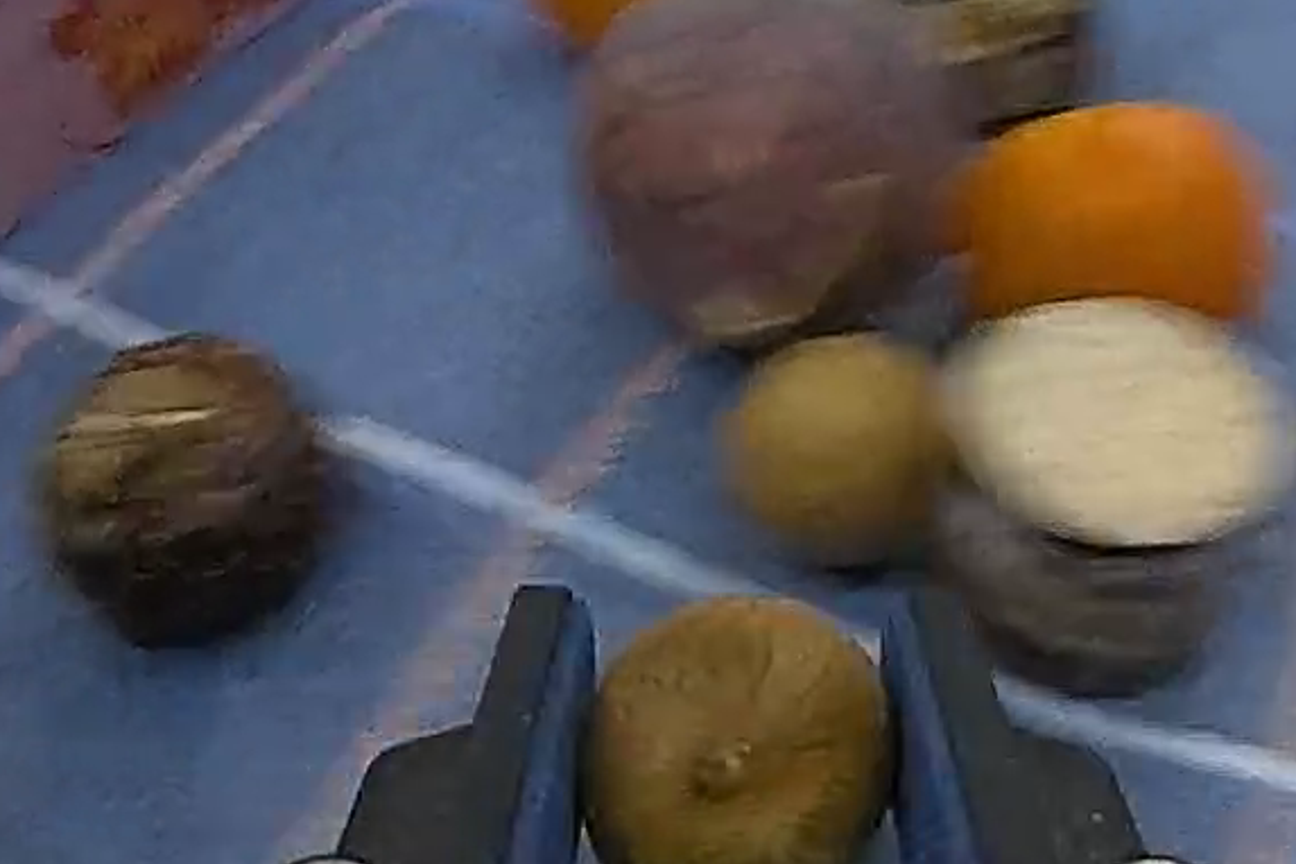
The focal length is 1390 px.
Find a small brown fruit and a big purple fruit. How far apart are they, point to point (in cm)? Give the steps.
Small brown fruit: at (840, 444), depth ≈ 14.2 cm
Big purple fruit: at (767, 157), depth ≈ 15.0 cm
Gap across the image ≈ 3.1 cm
Depth gap = 15.0 - 14.2 = 0.8 cm
Straight-line distance = sqrt(gap across the image^2 + depth gap^2) = sqrt(3.1^2 + 0.8^2) = 3.2 cm
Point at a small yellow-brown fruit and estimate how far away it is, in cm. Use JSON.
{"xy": [738, 761], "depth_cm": 10.1}
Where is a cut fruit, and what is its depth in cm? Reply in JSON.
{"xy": [1118, 467], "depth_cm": 12.9}
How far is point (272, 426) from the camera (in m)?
0.15
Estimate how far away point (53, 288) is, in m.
0.20
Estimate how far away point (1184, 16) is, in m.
0.24
